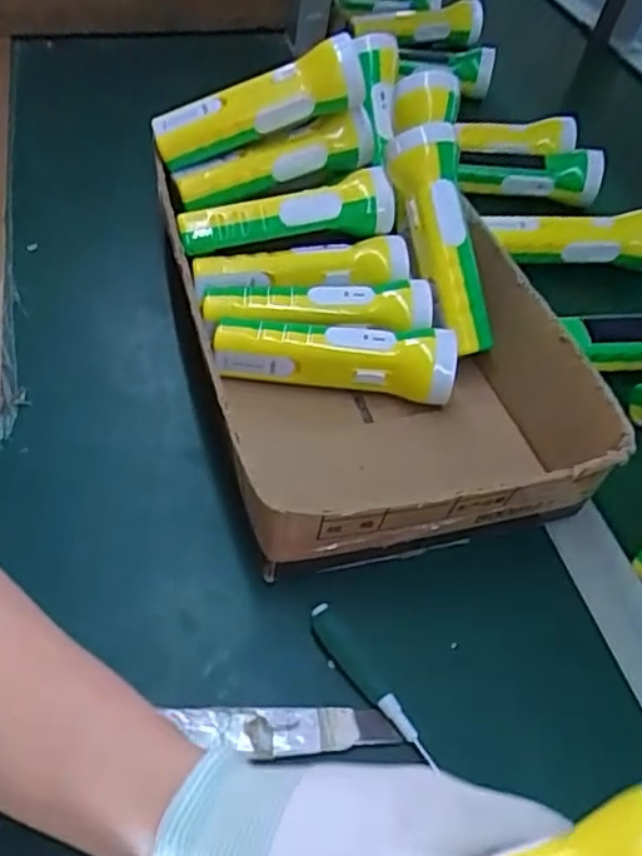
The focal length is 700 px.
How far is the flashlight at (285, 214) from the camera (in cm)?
54.6
